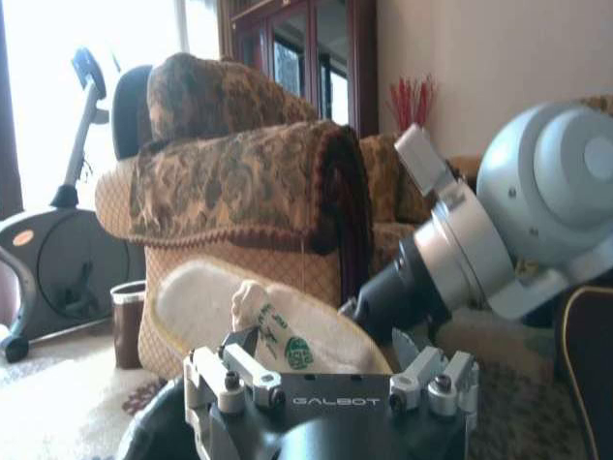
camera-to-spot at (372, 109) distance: 9 feet.
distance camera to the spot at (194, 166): 3 feet.
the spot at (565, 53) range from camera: 7 feet.
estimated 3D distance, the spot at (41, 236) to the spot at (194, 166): 5 feet.
